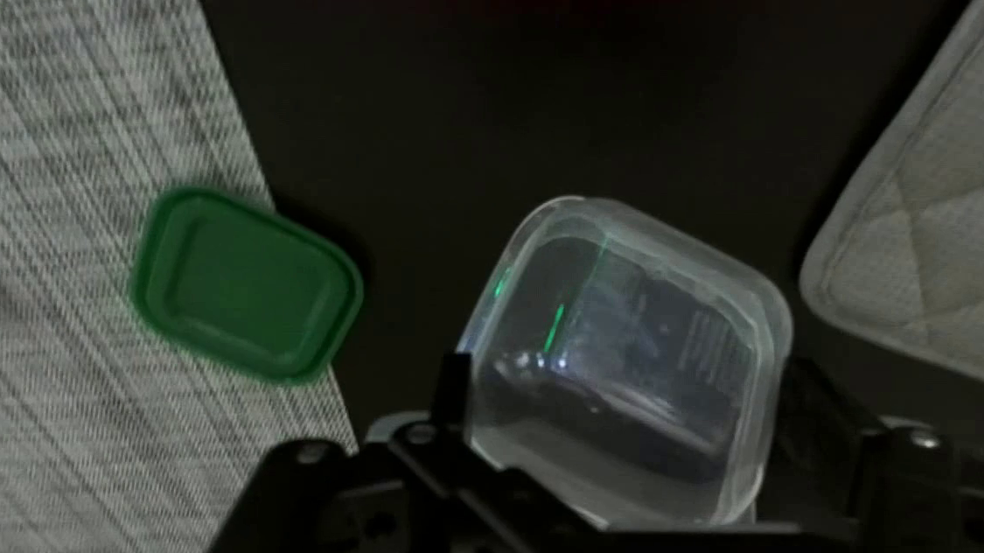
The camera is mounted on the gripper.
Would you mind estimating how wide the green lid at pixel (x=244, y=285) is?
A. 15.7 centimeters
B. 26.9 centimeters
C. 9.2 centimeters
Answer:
C
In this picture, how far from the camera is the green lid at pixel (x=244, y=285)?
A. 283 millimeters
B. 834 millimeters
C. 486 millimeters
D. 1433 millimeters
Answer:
A
